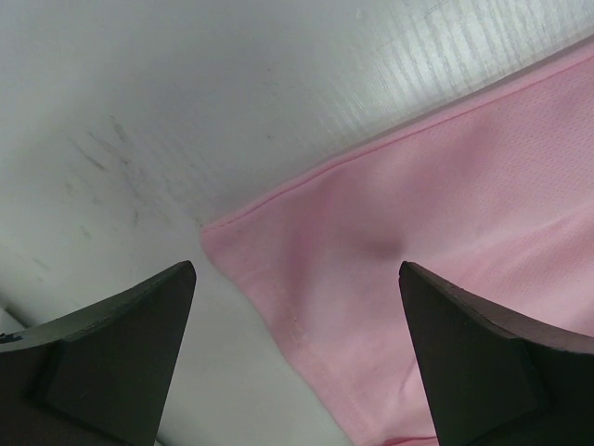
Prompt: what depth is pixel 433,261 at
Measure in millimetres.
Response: Looks like 157 millimetres.

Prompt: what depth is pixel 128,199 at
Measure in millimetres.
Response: Looks like 162 millimetres.

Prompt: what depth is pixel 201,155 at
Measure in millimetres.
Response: Looks like 148 millimetres.

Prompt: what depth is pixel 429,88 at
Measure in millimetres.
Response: Looks like 127 millimetres.

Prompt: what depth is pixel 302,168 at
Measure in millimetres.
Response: Looks like 146 millimetres.

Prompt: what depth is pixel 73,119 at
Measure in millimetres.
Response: Looks like 147 millimetres.

